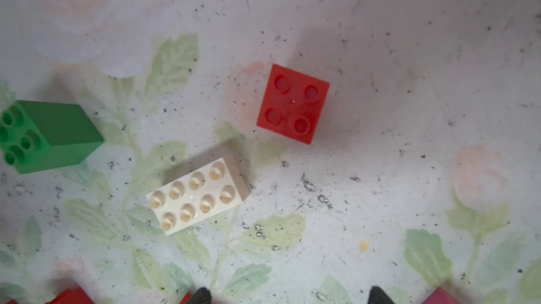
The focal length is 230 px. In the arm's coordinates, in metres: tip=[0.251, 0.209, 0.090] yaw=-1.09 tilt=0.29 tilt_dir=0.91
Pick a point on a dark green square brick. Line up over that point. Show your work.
Dark green square brick: pixel (42, 135)
Where the gripper would land: (303, 217)
Gap right in the image ≈ -0.162 m
Gap up in the image ≈ 0.056 m
Image right, in the arm's axes = (cos(yaw), sin(yaw)) = (cos(-1.09), sin(-1.09)) = (0.462, -0.887)
Image up, in the arm's axes = (-sin(yaw), cos(yaw)) = (0.887, 0.462)
Move = gap right · image right + gap up · image up = -0.162 · (0.462, -0.887) + 0.056 · (0.887, 0.462) = (-0.025, 0.170) m
Target = tip + move = (0.251, 0.209) + (-0.025, 0.170) = (0.226, 0.379) m
Distance to move = √((-0.025)² + 0.170²) = 0.172 m
Lined up before the move (within 0.02 m)? 0.172 ≥ 0.02, so no
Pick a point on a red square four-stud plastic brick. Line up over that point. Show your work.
Red square four-stud plastic brick: pixel (292, 103)
Where the gripper would land: (303, 217)
Gap right in the image ≈ -0.005 m
Gap up in the image ≈ 0.075 m
Image right, in the arm's axes = (cos(yaw), sin(yaw)) = (cos(-1.09), sin(-1.09)) = (0.462, -0.887)
Image up, in the arm's axes = (-sin(yaw), cos(yaw)) = (0.887, 0.462)
Move = gap right · image right + gap up · image up = -0.005 · (0.462, -0.887) + 0.075 · (0.887, 0.462) = (0.064, 0.039) m
Target = tip + move = (0.251, 0.209) + (0.064, 0.039) = (0.315, 0.248) m
Distance to move = √(0.064² + 0.039²) = 0.075 m
Lined up before the move (within 0.02 m)? 0.075 ≥ 0.02, so no
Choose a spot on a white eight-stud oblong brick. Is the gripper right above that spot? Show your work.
White eight-stud oblong brick: pixel (198, 194)
Where the gripper would land: (303, 217)
Gap right in the image ≈ -0.071 m
Gap up in the image ≈ 0.020 m
Image right, in the arm's axes = (cos(yaw), sin(yaw)) = (cos(-1.09), sin(-1.09)) = (0.462, -0.887)
Image up, in the arm's axes = (-sin(yaw), cos(yaw)) = (0.887, 0.462)
Move = gap right · image right + gap up · image up = -0.071 · (0.462, -0.887) + 0.020 · (0.887, 0.462) = (-0.015, 0.072) m
Target = tip + move = (0.251, 0.209) + (-0.015, 0.072) = (0.236, 0.281) m
Distance to move = √((-0.015)² + 0.072²) = 0.074 m
Lined up (within 0.02 m)? 0.074 ≥ 0.02, so no
